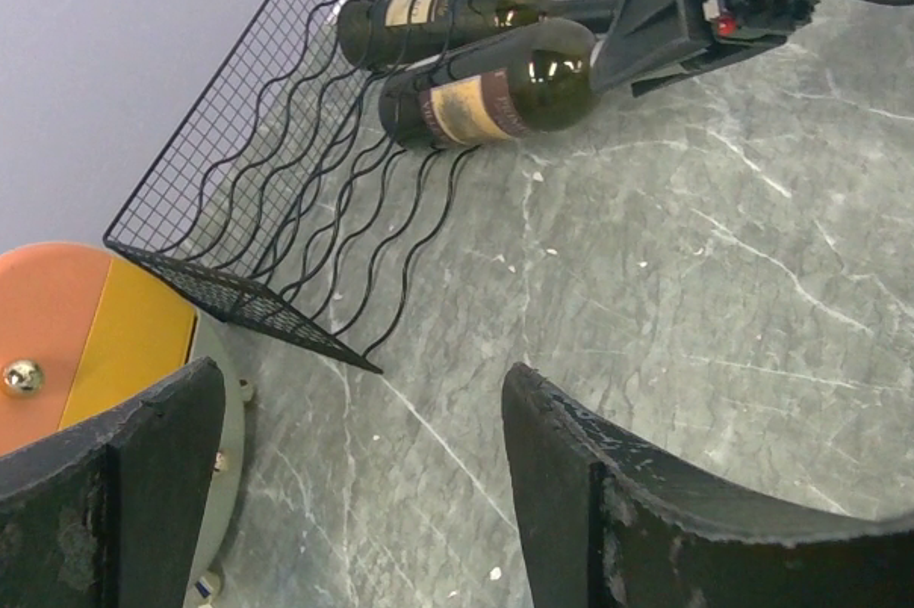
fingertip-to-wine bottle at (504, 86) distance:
0.355 metres.
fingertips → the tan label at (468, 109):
0.376 metres.
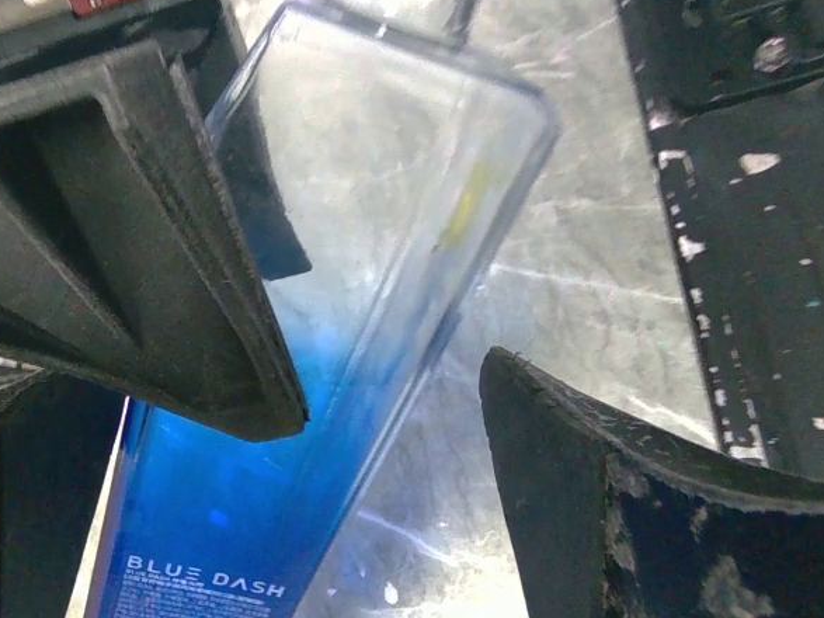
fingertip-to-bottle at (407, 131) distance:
0.062 metres.
